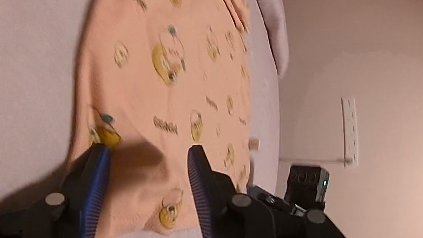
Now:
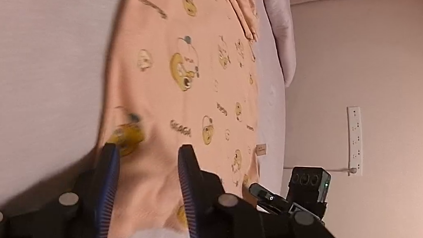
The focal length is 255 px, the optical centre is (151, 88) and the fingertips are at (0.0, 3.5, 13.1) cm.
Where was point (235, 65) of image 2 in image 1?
[225, 56]
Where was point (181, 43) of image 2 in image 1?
[165, 34]
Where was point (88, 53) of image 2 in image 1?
[58, 48]
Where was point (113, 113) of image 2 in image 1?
[86, 113]
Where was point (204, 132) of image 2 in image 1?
[192, 128]
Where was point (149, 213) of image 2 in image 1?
[130, 216]
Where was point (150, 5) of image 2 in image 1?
out of view
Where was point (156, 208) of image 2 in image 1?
[137, 210]
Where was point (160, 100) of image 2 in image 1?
[141, 96]
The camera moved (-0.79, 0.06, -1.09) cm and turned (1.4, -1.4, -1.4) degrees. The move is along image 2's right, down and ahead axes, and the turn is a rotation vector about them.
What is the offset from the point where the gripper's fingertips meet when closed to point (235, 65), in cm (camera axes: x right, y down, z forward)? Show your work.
In image 1: (225, 56)
Lens distortion: small
Without the rotation = (225, 56) rotated by (-1.4, 1.4, 1.4) degrees = (232, 64)
Parallax in x = 232 − 235 = -3 px, too small to triangulate
Estimated depth ≈ 32.6 cm
Right of the camera ≈ 11.2 cm
Down from the camera ≈ -3.1 cm
From the fingertips = (right, down, depth) − fingertips = (11.2, -3.1, 32.6) − (0.0, 3.5, 13.1) = (11.2, -6.6, 19.5) cm
Would closing now pinch that exact spot? no
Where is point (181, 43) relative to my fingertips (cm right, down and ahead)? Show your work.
In image 1: (165, 34)
Lens distortion: small
Without the rotation = (165, 34) rotated by (-1.4, 1.4, 1.4) degrees = (172, 41)
Parallax in x = 172 − 181 = -9 px, too small to triangulate
Estimated depth ≈ 19.1 cm
Right of the camera = (x − centre x) × depth ÷ focal length = (181 − 151) × 19.1 ÷ 255 = 2.2 cm
Down from the camera = (y − centre y) × depth ÷ focal length = (43 − 88) × 19.1 ÷ 255 = -3.4 cm
From the fingertips = (right, down, depth) − fingertips = (2.2, -3.4, 19.1) − (0.0, 3.5, 13.1) = (2.2, -6.9, 6.0) cm
Would closing now pinch that exact spot? no
